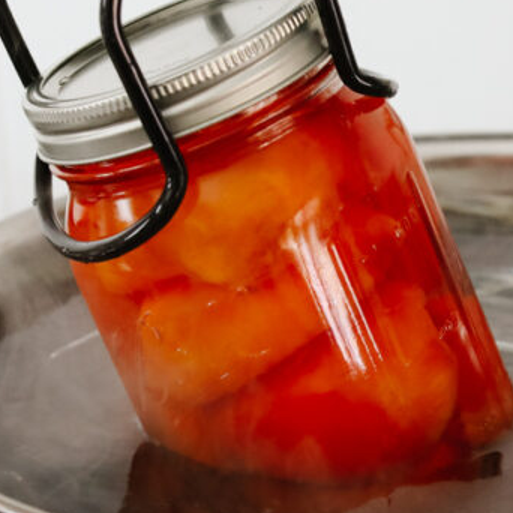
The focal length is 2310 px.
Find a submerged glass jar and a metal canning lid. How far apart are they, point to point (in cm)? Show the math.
Submerged glass jar: at (275, 252), depth ~ 56.8 cm
Metal canning lid: at (182, 68), depth ~ 54.9 cm
Difference across the image ~ 4.8 cm
Depth difference = 56.8 - 54.9 = 1.9 cm
Distance = sqrt(difference across the image**2 + depth difference**2) = sqrt(4.8**2 + 1.9**2) = 5.2 cm
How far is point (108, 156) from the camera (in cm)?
55.6
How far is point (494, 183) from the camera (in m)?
0.778
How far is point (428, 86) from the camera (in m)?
0.885
